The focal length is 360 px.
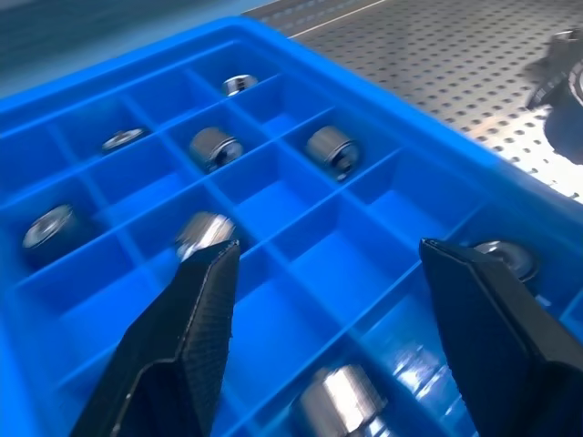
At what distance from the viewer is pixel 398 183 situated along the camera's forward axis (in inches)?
8.73

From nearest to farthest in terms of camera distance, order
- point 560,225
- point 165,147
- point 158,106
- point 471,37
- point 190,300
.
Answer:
point 190,300, point 560,225, point 165,147, point 158,106, point 471,37

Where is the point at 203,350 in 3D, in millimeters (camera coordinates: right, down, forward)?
(-17, 25, 68)

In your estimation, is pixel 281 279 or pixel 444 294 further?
pixel 281 279

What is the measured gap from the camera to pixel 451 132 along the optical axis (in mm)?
189

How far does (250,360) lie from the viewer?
169 millimetres

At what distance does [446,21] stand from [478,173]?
33.2cm

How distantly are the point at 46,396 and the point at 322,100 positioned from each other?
8.44 inches

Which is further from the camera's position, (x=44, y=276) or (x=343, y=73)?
(x=343, y=73)

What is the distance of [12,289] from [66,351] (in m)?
0.037

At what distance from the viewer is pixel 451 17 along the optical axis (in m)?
0.420

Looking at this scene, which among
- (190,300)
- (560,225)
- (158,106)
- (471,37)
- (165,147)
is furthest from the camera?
(471,37)

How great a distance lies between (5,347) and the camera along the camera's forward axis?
130 mm

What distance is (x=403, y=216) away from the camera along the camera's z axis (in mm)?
217

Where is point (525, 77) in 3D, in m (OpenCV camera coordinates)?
(0.224, -0.136, 0.335)

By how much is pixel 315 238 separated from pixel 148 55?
0.171 metres

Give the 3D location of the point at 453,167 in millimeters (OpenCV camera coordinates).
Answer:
(85, -28, 187)

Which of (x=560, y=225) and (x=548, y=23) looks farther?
(x=548, y=23)

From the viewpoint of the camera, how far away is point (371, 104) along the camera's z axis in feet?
0.693

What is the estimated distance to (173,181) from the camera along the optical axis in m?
0.238

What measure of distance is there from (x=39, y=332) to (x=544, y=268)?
0.234 metres

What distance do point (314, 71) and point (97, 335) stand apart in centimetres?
20.1

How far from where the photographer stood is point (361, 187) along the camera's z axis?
20.4 cm
